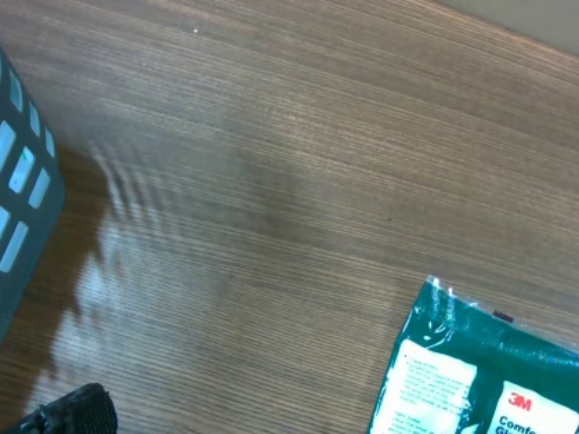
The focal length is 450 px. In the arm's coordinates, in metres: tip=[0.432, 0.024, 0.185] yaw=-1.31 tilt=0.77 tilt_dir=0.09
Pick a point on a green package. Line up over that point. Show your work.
Green package: at (473, 433)
Where the gripper would land: (295, 395)
Offset right in the picture: about 0.111 m
Offset up in the picture: about -0.021 m
Picture right, in the arm's axes = (cos(yaw), sin(yaw)) = (cos(-1.31), sin(-1.31)) = (0.258, -0.966)
Picture up, in the arm's axes = (-sin(yaw), cos(yaw)) = (0.966, 0.258)
Move = offset right * picture right + offset up * picture up = 0.111 * (0.258, -0.966) + (-0.021) * (0.966, 0.258) = (0.008, -0.113) m
Target = tip + move = (0.432, 0.024) + (0.008, -0.113) = (0.440, -0.089) m
Length of the move = sqrt(0.008^2 + (-0.113)^2) = 0.113 m
Lined up already (within 0.02 m)? 0.113 >= 0.02, so no
